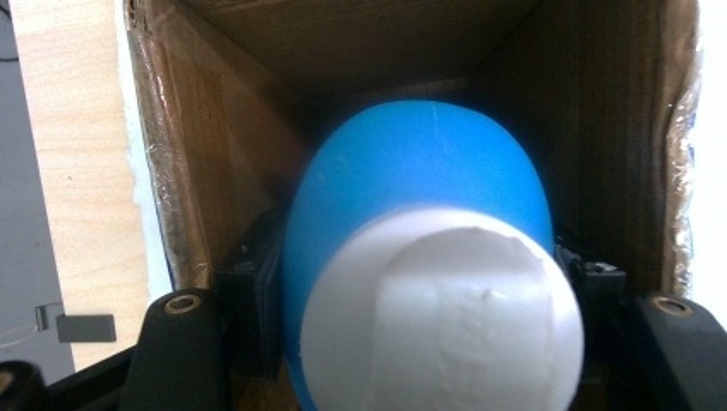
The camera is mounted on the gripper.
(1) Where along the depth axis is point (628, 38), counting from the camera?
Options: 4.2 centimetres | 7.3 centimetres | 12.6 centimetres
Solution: 7.3 centimetres
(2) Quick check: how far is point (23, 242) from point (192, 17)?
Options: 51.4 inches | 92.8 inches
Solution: 51.4 inches
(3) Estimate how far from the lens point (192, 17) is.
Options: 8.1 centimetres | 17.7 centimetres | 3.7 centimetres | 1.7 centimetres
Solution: 8.1 centimetres
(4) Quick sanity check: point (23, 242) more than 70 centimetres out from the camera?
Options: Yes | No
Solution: Yes
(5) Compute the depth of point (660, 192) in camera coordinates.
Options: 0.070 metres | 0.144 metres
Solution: 0.070 metres
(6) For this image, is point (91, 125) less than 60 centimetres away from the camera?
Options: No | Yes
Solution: Yes
